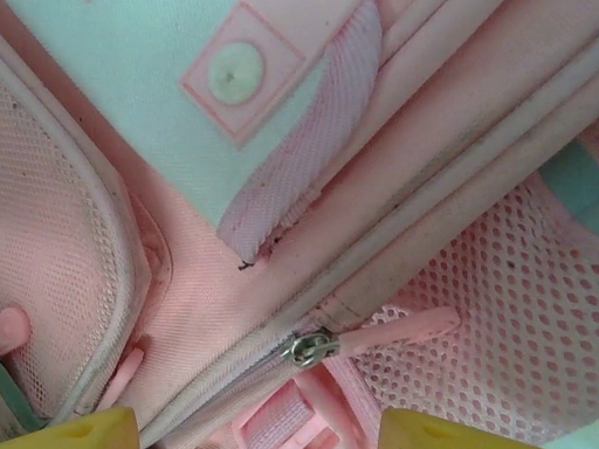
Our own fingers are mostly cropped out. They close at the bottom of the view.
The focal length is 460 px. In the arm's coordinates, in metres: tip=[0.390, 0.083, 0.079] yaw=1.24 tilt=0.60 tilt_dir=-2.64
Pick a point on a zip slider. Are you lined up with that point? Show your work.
Zip slider: pixel (310, 347)
Spot straight below the gripper: (320, 379)
Gap right in the picture ≈ 0.002 m
Gap up in the picture ≈ 0.012 m
Picture right, in the arm's axes = (cos(yaw), sin(yaw)) = (cos(1.24), sin(1.24)) = (0.325, 0.946)
Picture up, in the arm's axes = (-sin(yaw), cos(yaw)) = (-0.946, 0.325)
Move = gap right × picture right + gap up × picture up = 0.002 × (0.325, 0.946) + 0.012 × (-0.946, 0.325) = (-0.011, 0.006) m
Target = tip + move = (0.390, 0.083) + (-0.011, 0.006) = (0.379, 0.089) m
Distance to move = √((-0.011)² + 0.006²) = 0.013 m
Lined up (within 0.02 m)? 0.013 < 0.02, so yes
